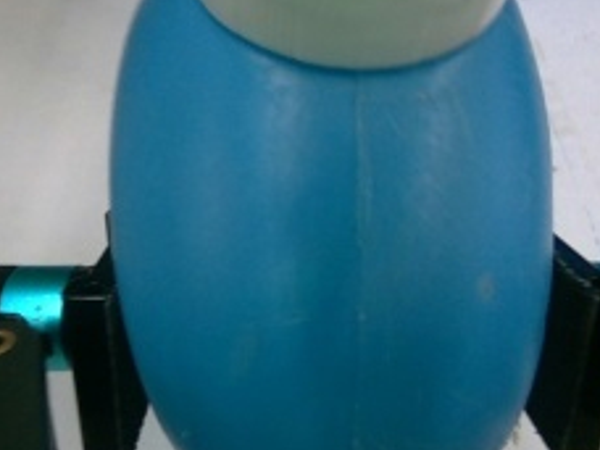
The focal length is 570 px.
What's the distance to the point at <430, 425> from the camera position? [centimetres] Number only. 7.0
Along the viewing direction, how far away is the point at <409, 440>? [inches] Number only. 2.8
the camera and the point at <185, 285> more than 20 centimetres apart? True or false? False
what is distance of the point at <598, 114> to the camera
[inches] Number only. 11.5
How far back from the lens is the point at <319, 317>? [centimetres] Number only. 6.4
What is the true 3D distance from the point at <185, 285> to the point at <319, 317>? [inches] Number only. 0.6
